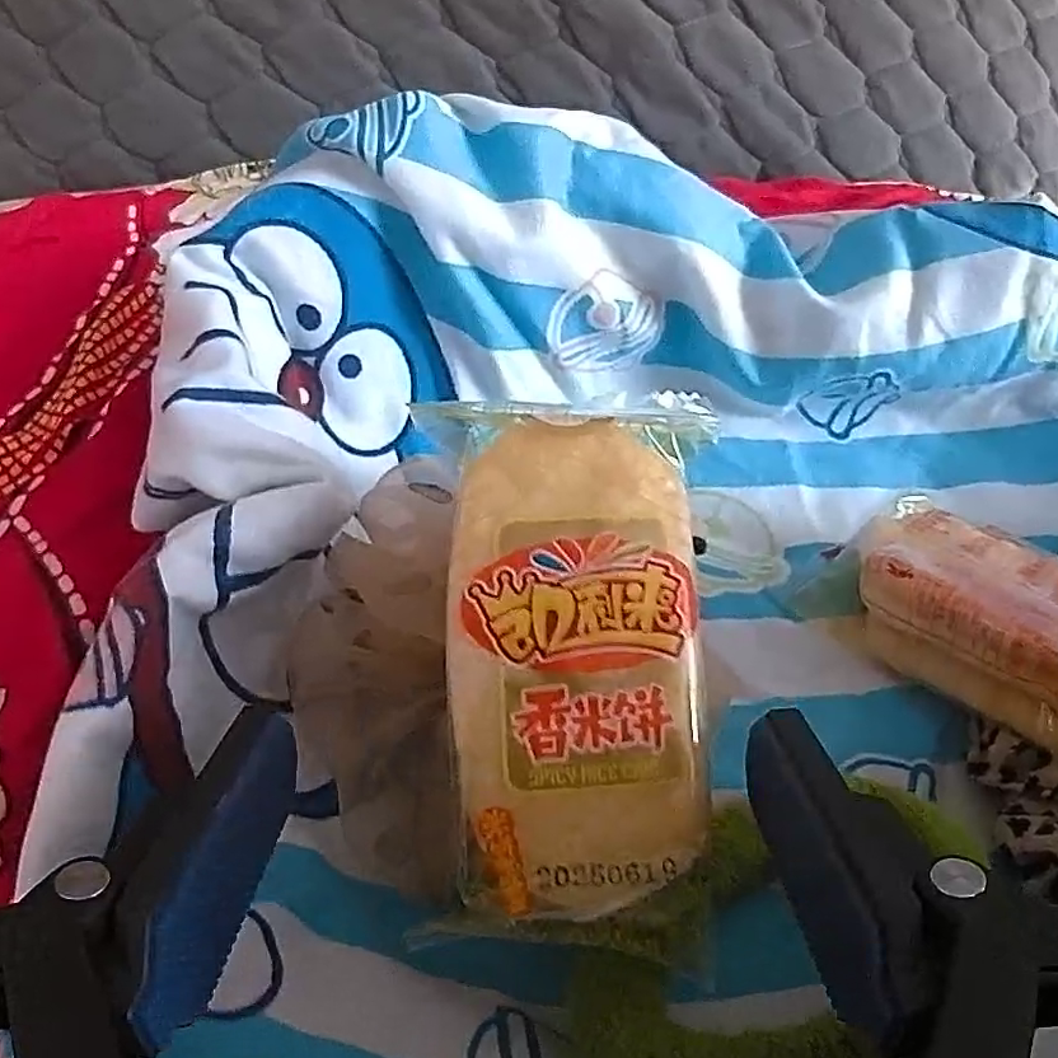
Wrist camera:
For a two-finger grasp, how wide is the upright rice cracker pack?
38 millimetres.
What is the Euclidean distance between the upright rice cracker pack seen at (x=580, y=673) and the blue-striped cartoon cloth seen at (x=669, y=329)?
130 millimetres.
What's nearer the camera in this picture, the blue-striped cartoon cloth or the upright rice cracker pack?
The upright rice cracker pack.
